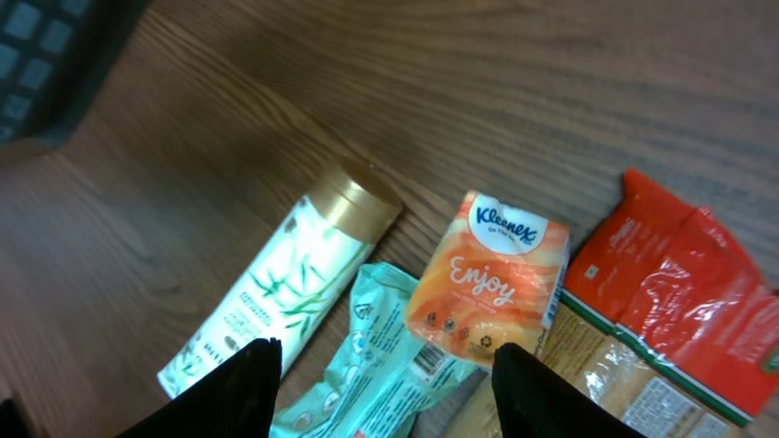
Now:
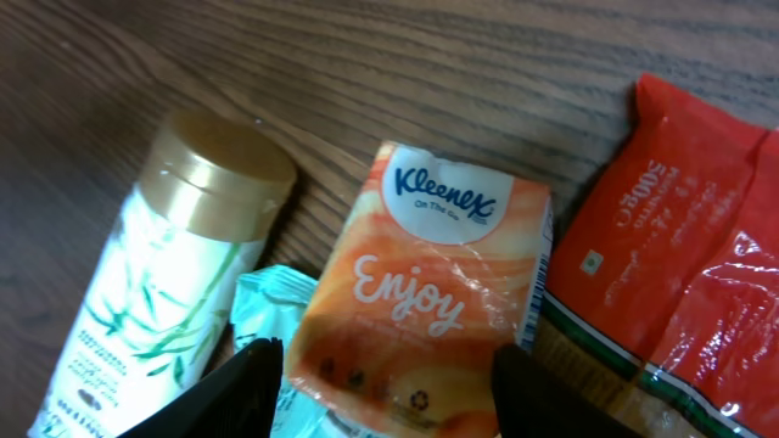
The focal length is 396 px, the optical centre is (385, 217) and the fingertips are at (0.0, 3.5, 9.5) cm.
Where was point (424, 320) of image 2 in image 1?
[491, 296]
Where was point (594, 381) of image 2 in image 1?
[589, 336]
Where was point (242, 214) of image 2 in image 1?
[371, 225]
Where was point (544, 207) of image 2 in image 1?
[565, 238]
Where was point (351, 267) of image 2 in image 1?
[448, 262]
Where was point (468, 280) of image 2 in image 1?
[518, 275]
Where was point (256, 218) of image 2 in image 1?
[377, 229]
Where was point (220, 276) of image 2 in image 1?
[350, 264]
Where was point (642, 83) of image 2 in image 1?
[627, 173]
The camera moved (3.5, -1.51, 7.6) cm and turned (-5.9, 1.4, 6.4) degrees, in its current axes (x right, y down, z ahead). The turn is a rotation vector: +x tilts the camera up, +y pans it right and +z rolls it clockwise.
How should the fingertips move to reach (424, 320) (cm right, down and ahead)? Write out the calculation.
In image 1: (491, 296)
Lens distortion: small
Without the rotation = (491, 296) rotated by (5.9, -1.4, -6.4) degrees = (485, 243)
Shift in y = 243 - 320 = -77 px
Pixels from centre = 243 - 217 = 26 px
Depth = (focal length * move down - pixels from centre * move ahead) / shift = (396 * (-1.51) - 26 * 7.6) / (-77) = (-597.96 - 197.6) / (-77) = -795.56 / (-77) = 10.3 cm
Right of the camera = (x - centre x) * depth / focal length = (424 - 385) * 10.3 / 396 = 1.0 cm
Down from the camera = (y - centre y) * depth / focal length = (320 - 217) * 10.3 / 396 = 2.7 cm
Offset = (right, down, depth) - fingertips = (1.0, 2.7, 10.3) - (0.0, 3.5, 9.5) = (1.0, -0.8, 0.8) cm
Between the fingers? maybe
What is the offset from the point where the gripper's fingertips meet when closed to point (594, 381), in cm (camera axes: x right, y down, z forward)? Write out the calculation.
In image 1: (589, 336)
Lens distortion: small
Without the rotation = (589, 336) rotated by (5.9, -1.4, -6.4) degrees = (582, 270)
Shift in y = 270 - 381 = -111 px
Pixels from centre = 270 - 217 = 53 px
Depth = (focal length * move down - pixels from centre * move ahead) / shift = (396 * (-1.51) - 53 * 7.6) / (-111) = (-597.96 - 402.8) / (-111) = -1000.76 / (-111) = 9.0 cm
Right of the camera = (x - centre x) * depth / focal length = (594 - 385) * 9.0 / 396 = 4.8 cm
Down from the camera = (y - centre y) * depth / focal length = (381 - 217) * 9.0 / 396 = 3.7 cm
Offset = (right, down, depth) - fingertips = (4.8, 3.7, 9.0) - (0.0, 3.5, 9.5) = (4.8, 0.2, -0.5) cm
Between the fingers? maybe
